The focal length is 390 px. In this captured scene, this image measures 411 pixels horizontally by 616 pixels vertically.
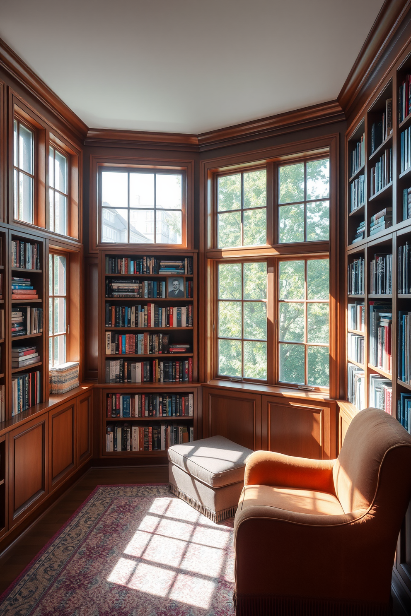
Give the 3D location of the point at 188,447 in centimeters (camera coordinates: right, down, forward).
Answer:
(-15, 121, 337)

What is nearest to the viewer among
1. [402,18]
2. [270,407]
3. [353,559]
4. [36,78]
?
[353,559]

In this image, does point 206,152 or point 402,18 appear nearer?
point 402,18

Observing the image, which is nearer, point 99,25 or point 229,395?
point 99,25

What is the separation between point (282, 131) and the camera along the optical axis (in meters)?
3.60

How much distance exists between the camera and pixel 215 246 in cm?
408

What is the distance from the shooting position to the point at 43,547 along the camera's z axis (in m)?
2.59

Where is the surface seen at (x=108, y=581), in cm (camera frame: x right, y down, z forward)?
(-56, 158, 224)

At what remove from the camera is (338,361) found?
11.1ft

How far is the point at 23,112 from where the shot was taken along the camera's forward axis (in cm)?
293

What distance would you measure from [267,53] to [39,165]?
1.96 meters

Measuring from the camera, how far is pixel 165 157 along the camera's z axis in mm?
4023

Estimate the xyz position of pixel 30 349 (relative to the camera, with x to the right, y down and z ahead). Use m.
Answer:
(-1.36, 0.32, 3.00)

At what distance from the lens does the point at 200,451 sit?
3260mm

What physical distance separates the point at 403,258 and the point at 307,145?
185cm

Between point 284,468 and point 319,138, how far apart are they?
2756 millimetres

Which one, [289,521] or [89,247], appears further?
[89,247]

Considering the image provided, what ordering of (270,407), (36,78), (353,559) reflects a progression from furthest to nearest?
(270,407)
(36,78)
(353,559)

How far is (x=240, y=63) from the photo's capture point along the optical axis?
9.08ft

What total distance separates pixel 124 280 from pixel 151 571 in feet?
8.26

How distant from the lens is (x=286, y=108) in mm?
3434

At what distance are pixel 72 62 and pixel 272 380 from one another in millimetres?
3098

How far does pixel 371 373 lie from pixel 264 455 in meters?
0.97
